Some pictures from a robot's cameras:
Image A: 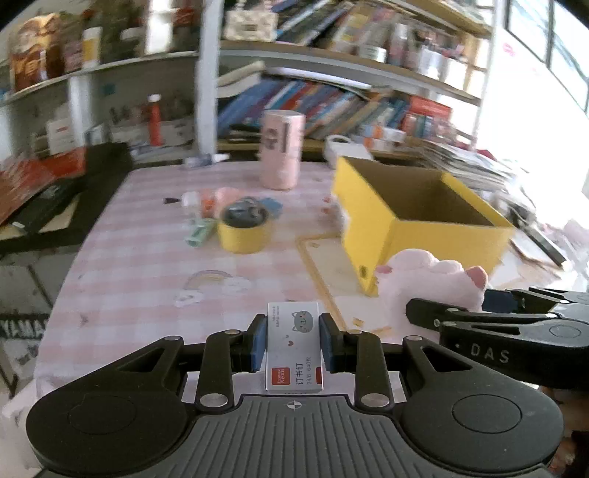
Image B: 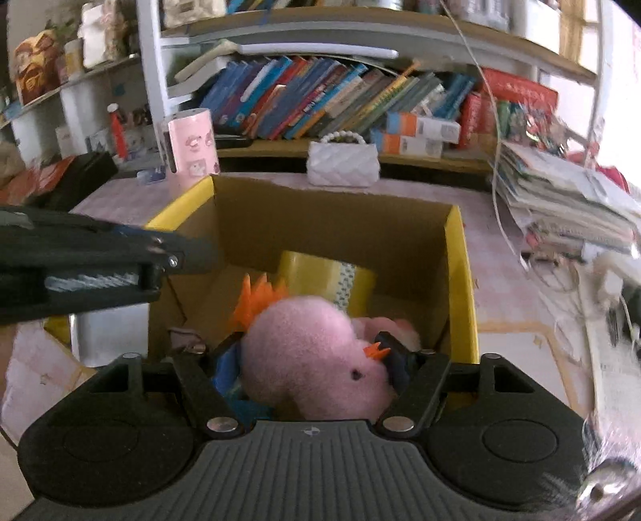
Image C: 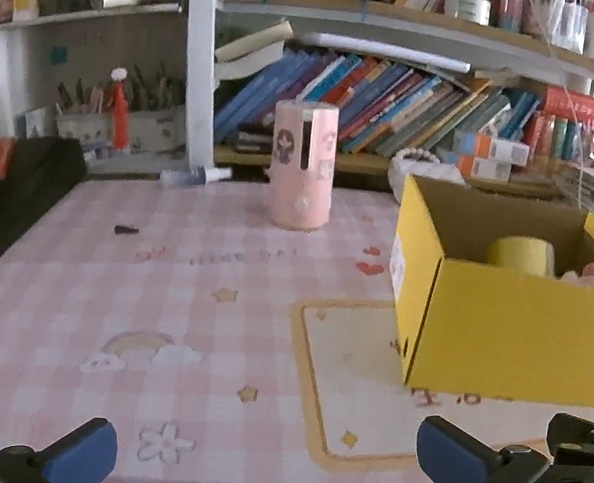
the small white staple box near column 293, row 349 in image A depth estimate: 130 mm
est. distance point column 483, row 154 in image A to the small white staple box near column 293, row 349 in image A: 1180 mm
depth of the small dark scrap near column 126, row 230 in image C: 587 mm
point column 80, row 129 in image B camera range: 667 mm
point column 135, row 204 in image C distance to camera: 686 mm
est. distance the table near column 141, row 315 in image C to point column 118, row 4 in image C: 501 mm
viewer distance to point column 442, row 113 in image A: 865 mm
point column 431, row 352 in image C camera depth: 347 mm
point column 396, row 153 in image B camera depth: 549 mm
